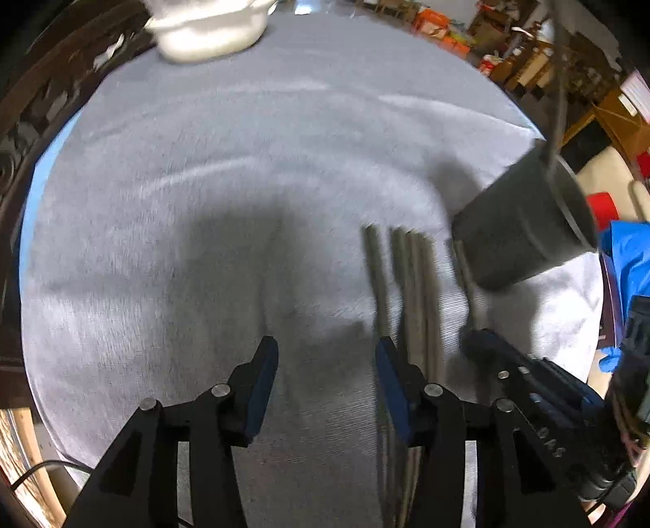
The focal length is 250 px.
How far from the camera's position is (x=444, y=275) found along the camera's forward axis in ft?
0.522

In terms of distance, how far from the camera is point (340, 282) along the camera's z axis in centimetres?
14.5

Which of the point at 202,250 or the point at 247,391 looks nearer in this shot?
the point at 247,391

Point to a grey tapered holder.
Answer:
(522, 231)

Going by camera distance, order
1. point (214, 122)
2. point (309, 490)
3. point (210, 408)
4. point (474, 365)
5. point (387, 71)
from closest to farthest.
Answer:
point (210, 408) → point (309, 490) → point (474, 365) → point (214, 122) → point (387, 71)

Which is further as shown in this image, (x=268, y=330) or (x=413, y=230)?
(x=413, y=230)

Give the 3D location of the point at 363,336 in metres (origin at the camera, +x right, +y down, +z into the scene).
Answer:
(0.021, 0.041, 0.136)

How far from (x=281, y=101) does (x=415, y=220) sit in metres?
0.159

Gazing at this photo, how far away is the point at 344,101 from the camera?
207 millimetres

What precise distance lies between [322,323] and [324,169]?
107 mm

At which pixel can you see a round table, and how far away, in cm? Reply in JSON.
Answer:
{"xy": [243, 160], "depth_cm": 16.4}

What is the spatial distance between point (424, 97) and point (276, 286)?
281 mm

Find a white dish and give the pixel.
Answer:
(206, 29)

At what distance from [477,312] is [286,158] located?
0.177 meters

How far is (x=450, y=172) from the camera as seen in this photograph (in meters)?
0.197

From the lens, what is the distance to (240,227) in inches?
5.75

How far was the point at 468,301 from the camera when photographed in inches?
6.16

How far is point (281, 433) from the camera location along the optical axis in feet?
0.361

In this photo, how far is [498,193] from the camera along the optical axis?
130 mm

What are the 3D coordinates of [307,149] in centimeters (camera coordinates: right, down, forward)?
(-1.3, -8.6, 17.6)
